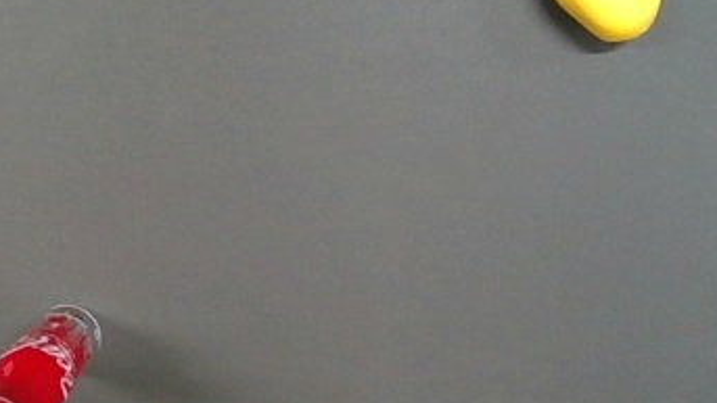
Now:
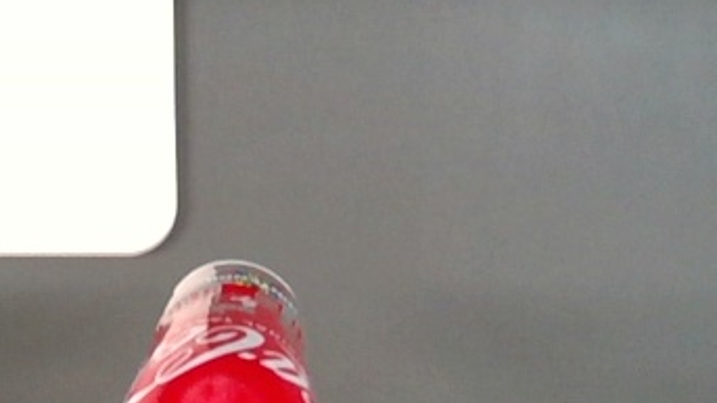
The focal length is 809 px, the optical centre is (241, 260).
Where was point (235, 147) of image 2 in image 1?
out of view
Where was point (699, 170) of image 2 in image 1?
[418, 19]
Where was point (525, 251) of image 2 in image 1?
[266, 116]
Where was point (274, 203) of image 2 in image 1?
[27, 97]
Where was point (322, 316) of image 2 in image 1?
[88, 197]
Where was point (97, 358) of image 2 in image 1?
out of view
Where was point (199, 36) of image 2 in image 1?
out of view
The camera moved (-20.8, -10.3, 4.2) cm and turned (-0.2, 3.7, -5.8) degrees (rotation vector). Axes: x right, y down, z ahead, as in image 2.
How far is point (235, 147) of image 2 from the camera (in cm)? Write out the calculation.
Same point in image 1: out of view, so can't triangulate
Depth by eye ≈ 54.1 cm
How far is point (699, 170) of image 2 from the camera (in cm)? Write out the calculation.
Same point in image 1: (418, 19)
Lens distortion: small
Without the rotation = (418, 19) rotated by (0.2, -3.7, 5.8) degrees = (387, 35)
Shift in x = 387 - 699 = -312 px
Pixels from centre = 387 - 241 = 146 px
Depth = (focal length * move right - pixels from centre * move ahead) / shift = (809 * (-20.8) - 146 * 4.2) / (-312) = (-16827.2 - 613.2) / (-312) = -17440.4 / (-312) = 55.9 cm
